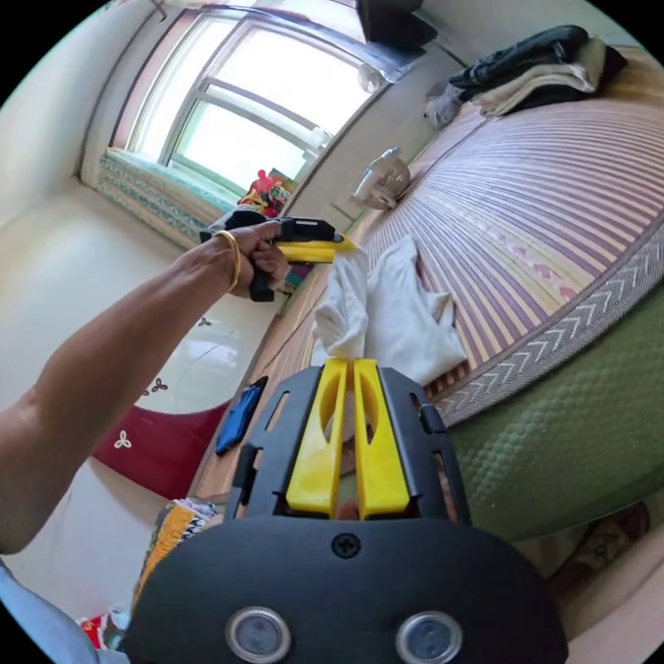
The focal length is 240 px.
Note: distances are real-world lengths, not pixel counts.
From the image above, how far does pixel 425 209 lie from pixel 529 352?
2.172ft

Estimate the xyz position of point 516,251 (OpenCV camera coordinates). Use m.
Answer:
(0.249, -0.119, 0.262)

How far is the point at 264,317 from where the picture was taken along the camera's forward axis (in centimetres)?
275.4

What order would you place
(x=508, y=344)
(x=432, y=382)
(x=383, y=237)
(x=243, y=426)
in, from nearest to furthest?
1. (x=508, y=344)
2. (x=432, y=382)
3. (x=383, y=237)
4. (x=243, y=426)

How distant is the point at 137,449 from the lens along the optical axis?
124.9 cm

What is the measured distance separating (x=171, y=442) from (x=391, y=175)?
7.377ft

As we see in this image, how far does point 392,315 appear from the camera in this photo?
0.444 meters

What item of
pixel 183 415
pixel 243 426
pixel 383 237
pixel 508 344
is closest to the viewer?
pixel 508 344

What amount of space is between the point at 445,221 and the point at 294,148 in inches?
111.51

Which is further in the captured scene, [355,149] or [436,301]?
[355,149]

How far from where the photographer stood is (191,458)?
1425 millimetres

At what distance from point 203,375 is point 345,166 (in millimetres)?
2475

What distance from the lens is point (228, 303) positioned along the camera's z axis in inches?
103.64

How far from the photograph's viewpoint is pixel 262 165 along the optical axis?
8.564 feet

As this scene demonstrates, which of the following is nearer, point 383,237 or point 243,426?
point 383,237

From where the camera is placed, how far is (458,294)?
1.095ft

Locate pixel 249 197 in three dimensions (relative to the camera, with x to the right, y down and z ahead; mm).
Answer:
(-1044, -1713, 2720)

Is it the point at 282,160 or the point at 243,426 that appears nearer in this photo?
the point at 243,426

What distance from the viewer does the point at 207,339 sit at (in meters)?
2.165

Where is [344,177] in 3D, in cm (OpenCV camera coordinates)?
(11.2, -166.0, 231.5)

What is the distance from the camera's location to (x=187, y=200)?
249.2 centimetres

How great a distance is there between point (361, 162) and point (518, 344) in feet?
8.787

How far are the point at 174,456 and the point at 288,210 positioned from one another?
8.828 feet
